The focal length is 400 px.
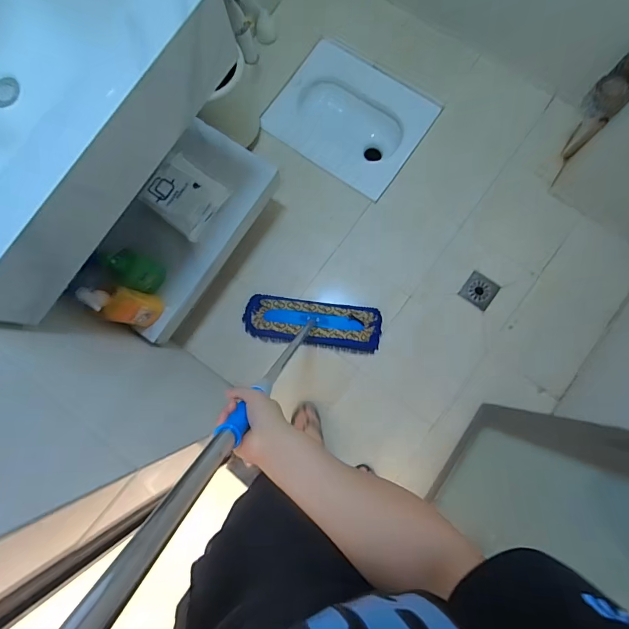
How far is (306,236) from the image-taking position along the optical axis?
1.42m

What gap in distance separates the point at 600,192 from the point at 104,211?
1.57m

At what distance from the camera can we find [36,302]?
65.7cm

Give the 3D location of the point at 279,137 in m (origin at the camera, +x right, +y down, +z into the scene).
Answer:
(-0.137, -0.701, 1.562)

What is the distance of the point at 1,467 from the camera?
689mm

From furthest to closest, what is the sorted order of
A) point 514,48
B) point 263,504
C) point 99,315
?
point 514,48
point 99,315
point 263,504

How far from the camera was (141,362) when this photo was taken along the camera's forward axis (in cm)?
109.0

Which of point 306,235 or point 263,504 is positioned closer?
point 263,504

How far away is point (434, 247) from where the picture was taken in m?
1.36

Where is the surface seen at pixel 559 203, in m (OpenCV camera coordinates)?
(0.920, -0.416, 1.481)

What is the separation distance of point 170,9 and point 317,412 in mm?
1089

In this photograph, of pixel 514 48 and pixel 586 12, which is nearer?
pixel 586 12

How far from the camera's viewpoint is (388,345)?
1359 millimetres

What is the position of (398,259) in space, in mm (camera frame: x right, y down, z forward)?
(296, -193, 1383)

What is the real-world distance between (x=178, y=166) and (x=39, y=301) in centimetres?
62.7

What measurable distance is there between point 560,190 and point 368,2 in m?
1.03

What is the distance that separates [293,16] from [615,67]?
3.757ft

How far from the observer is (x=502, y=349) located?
136.2 centimetres

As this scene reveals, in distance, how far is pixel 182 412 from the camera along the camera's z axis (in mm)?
1203

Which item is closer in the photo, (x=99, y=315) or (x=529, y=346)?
(x=99, y=315)

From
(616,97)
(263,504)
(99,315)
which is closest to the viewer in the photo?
(263,504)

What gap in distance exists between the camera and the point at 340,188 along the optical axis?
1.44m

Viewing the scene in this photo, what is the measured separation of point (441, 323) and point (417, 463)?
46.7 centimetres
